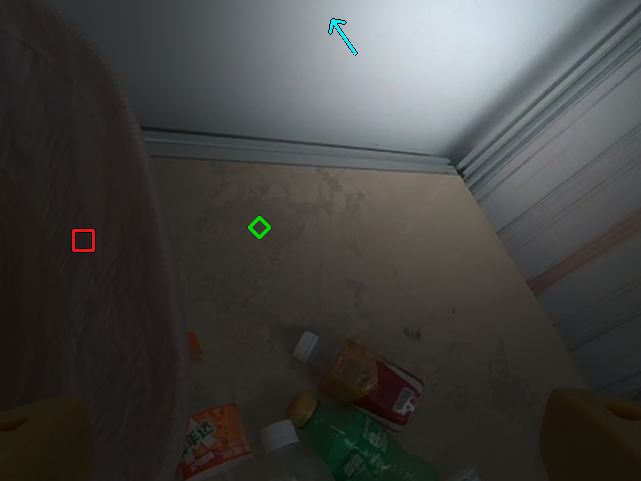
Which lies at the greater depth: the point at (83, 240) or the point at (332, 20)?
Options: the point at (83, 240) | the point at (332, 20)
the point at (332, 20)
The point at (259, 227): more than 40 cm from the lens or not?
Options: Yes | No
Yes
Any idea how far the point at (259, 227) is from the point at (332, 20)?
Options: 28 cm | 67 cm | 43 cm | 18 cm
28 cm
